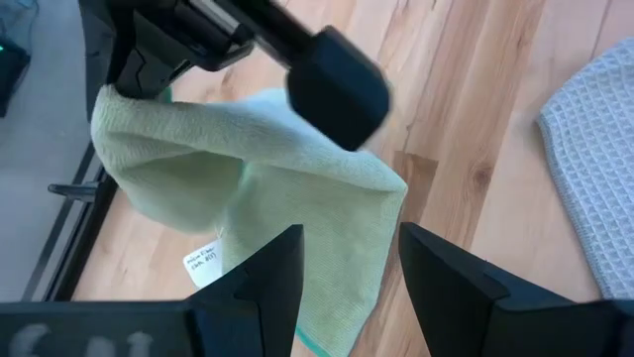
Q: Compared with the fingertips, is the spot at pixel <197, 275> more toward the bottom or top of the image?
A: bottom
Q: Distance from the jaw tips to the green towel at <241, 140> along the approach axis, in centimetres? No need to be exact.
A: 6
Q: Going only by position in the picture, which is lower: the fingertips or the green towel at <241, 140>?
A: the fingertips
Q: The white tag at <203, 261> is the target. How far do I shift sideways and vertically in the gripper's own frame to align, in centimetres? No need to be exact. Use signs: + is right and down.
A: [-13, 13]
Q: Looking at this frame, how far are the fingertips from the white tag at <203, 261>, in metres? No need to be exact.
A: 0.25
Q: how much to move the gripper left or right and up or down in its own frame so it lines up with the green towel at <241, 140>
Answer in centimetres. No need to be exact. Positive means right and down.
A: [-5, -2]
